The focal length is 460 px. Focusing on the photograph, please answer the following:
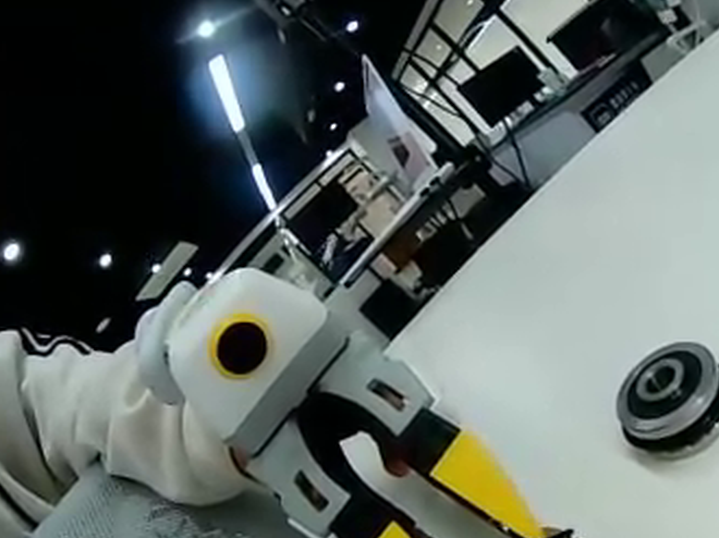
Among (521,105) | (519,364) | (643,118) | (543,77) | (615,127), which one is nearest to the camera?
(519,364)

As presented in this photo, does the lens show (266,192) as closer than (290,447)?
No

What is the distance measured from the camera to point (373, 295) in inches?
162.81

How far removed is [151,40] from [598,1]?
9.846ft

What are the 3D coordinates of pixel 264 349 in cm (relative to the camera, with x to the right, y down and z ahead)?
(-4.1, 3.2, 19.1)

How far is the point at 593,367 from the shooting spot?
0.201 meters

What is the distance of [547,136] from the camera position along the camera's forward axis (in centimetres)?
211.5

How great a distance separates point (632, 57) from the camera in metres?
1.824

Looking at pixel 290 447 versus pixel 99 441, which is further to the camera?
pixel 99 441

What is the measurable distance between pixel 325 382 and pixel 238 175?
201.58 inches

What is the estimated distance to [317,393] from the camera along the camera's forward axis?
0.205 metres

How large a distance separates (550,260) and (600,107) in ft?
6.284

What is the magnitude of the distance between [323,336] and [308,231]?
3.738 m

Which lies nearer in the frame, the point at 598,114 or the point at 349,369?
the point at 349,369

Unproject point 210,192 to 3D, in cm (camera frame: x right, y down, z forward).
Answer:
(-166.5, -86.8, 487.2)

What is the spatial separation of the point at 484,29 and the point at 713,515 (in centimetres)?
488.0

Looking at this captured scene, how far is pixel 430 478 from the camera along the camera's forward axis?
0.473 ft

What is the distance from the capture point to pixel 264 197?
5.449m

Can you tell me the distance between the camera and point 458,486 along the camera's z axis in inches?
5.36

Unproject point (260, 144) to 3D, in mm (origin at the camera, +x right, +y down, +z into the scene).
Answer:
(-1080, -1306, 4672)

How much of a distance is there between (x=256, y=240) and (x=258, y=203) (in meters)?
0.449

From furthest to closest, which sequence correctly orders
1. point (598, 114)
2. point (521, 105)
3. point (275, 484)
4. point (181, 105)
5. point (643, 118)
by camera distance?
point (181, 105)
point (521, 105)
point (598, 114)
point (643, 118)
point (275, 484)

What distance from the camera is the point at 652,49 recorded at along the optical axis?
180.0cm
